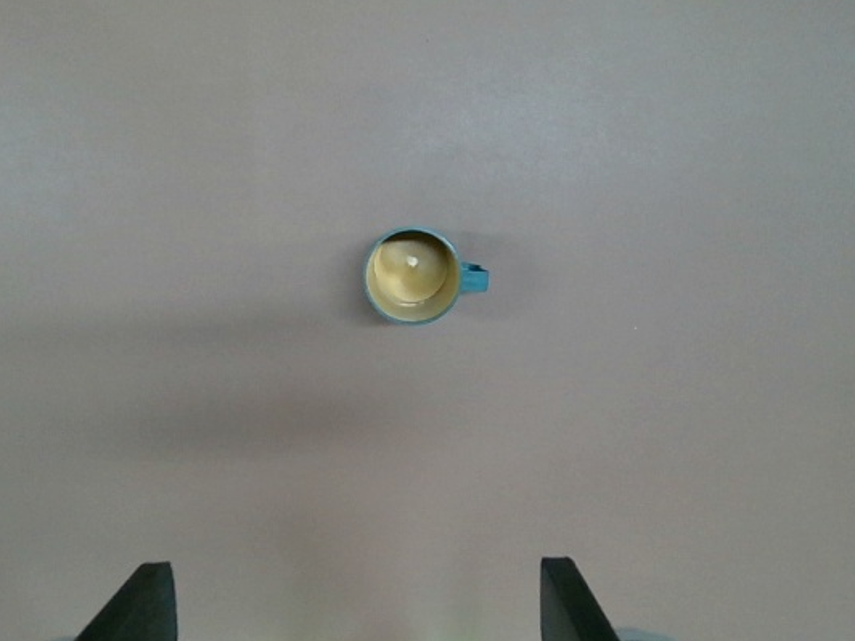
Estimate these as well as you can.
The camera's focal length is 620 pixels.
Expressed in the hand's own frame, the displacement to the cup is 2.7 centimetres to the right, 7.4 centimetres up and 43.5 centimetres forward.
